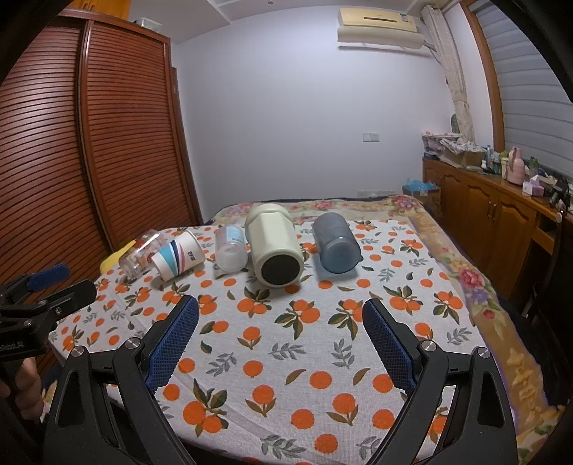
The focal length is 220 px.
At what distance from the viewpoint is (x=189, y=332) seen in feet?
0.319

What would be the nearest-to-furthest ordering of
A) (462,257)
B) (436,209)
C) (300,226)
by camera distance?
(300,226) < (462,257) < (436,209)

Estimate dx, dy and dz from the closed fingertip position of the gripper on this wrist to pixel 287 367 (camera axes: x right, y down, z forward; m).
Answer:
(0.006, 0.096, 0.066)

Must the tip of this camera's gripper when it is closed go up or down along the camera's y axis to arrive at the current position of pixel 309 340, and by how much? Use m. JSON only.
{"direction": "down", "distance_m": 0.078}

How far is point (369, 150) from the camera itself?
198.2 centimetres

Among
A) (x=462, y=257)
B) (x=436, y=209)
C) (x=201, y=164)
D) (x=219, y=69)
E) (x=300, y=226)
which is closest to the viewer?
(x=300, y=226)

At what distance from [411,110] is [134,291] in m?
2.526

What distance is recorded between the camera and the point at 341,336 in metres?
0.223

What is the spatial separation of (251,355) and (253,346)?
0.013 metres

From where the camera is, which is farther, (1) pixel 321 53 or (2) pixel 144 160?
(1) pixel 321 53

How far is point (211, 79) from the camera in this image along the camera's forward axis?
1.871 meters

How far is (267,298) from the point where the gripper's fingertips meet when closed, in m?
0.178

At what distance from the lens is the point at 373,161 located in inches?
79.77

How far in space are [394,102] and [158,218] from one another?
2296 mm

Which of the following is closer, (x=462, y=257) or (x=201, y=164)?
(x=462, y=257)

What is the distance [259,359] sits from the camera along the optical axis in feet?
0.681

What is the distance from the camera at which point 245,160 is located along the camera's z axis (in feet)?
7.382

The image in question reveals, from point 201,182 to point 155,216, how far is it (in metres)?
1.496

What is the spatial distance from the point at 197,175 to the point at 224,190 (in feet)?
1.261

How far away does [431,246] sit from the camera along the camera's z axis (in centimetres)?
80.1

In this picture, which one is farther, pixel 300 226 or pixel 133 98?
pixel 133 98

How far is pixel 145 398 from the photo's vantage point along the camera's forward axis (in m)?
0.043

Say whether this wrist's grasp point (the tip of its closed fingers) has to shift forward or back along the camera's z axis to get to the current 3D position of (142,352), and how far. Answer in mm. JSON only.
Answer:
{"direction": "back", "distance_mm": 66}

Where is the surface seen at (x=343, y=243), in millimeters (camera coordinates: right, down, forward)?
(91, 8, 306)

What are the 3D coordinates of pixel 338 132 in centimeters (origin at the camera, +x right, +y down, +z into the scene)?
(58.3, -104.7, 196.1)

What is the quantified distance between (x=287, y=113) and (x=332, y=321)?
2.180 metres

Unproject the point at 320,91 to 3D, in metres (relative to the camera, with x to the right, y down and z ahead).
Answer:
(0.394, -1.440, 1.802)
